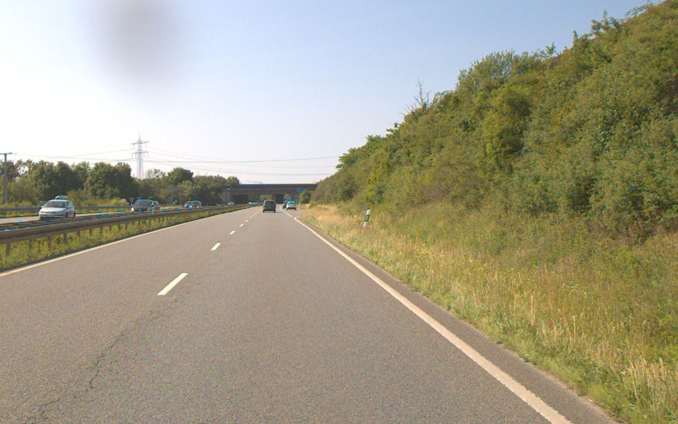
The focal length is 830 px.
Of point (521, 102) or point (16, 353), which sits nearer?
point (16, 353)

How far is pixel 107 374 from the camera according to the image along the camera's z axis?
281 inches

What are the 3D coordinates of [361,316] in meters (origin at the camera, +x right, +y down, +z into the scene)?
(0.29, 1.29, 10.89)

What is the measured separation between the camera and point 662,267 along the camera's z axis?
44.6 feet

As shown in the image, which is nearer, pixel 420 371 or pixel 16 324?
pixel 420 371

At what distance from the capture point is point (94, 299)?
12.4 m

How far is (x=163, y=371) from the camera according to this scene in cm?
731

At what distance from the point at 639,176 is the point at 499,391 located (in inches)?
409

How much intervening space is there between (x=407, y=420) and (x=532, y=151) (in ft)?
65.1

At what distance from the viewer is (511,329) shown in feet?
30.5

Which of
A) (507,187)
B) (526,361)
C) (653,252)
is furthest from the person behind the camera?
(507,187)

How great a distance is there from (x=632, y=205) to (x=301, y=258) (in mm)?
8420

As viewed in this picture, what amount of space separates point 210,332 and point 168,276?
6.72 meters

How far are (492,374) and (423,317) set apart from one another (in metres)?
3.48

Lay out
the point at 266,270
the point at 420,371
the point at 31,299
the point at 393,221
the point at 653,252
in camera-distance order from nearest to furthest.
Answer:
1. the point at 420,371
2. the point at 31,299
3. the point at 653,252
4. the point at 266,270
5. the point at 393,221

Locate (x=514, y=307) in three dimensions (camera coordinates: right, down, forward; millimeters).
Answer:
(2147, 1115, 10386)

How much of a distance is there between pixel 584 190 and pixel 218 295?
9.66 m

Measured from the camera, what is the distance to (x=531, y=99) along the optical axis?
27.6 meters

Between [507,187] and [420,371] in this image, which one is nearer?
[420,371]

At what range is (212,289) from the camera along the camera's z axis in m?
14.0

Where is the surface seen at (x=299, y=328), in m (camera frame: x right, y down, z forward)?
(-0.47, 1.32, 9.85)

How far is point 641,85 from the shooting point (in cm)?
1744

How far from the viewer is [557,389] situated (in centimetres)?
688
